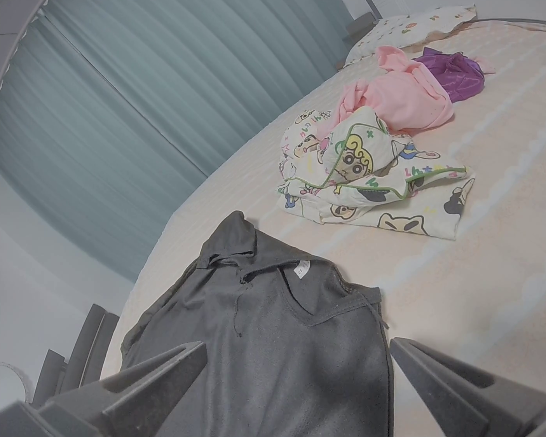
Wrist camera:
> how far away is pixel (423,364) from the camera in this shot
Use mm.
52 millimetres.
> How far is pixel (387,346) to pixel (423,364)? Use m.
0.065 metres.
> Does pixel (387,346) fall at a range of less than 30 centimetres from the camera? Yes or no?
Yes.
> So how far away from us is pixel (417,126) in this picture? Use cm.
22.1 centimetres.
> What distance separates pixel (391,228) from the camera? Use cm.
16.5 centimetres.
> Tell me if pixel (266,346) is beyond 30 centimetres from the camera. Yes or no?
No.
